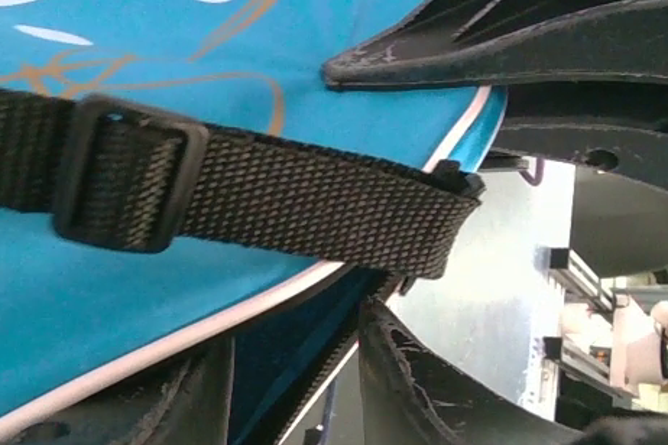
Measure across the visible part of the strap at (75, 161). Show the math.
Real size ≈ 2.1 cm
Opposite edges: (62, 235), (88, 99)
Size in pixels = √((88 - 62)² + (235 - 99)²) = 138 px
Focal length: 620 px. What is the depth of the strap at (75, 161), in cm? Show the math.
Depth = focal length × real size / size in pixels = 620 × 2.1 / 138 = 9.4 cm
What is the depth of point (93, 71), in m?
0.163
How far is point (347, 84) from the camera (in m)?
0.184
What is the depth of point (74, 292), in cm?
11.2
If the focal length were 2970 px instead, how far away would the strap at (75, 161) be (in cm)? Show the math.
Depth = focal length × real size / size in pixels = 2970 × 2.1 / 138 = 45.2 cm
